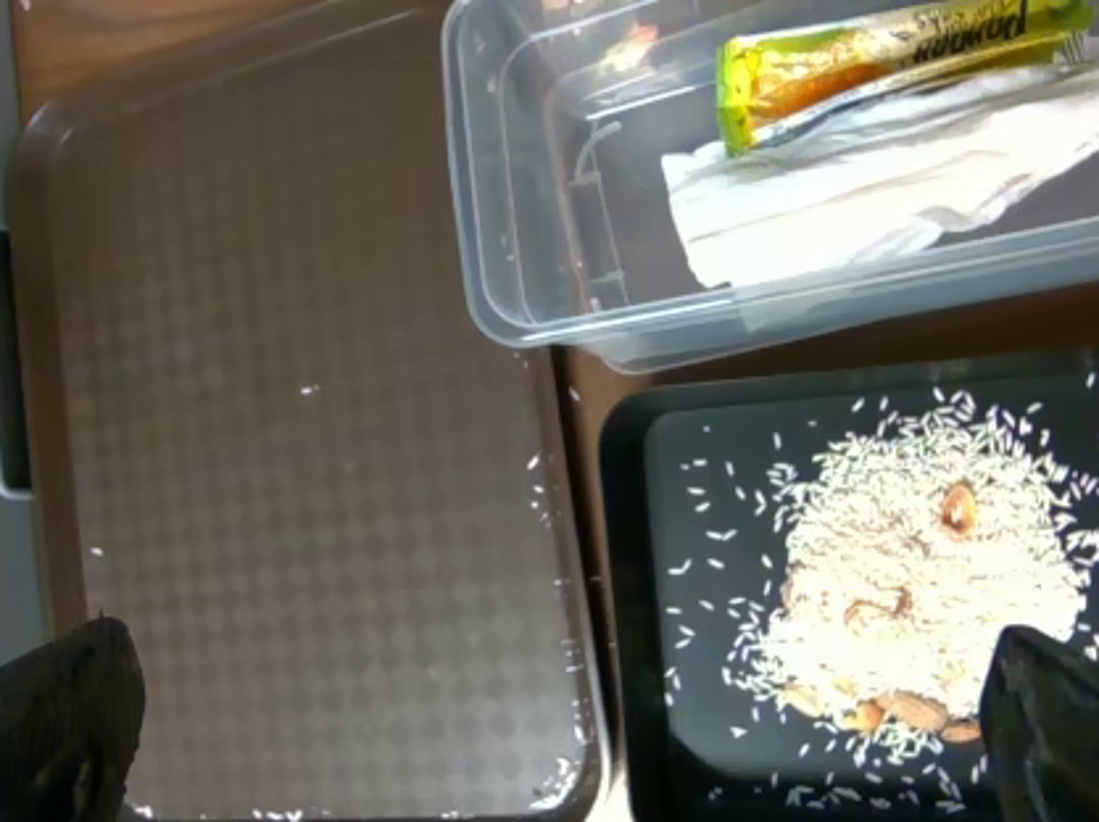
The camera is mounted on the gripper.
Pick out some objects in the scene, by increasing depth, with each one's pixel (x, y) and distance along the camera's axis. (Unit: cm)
1. brown nut: [958, 504], 33.1 cm
2. brown nut: [926, 715], 33.1 cm

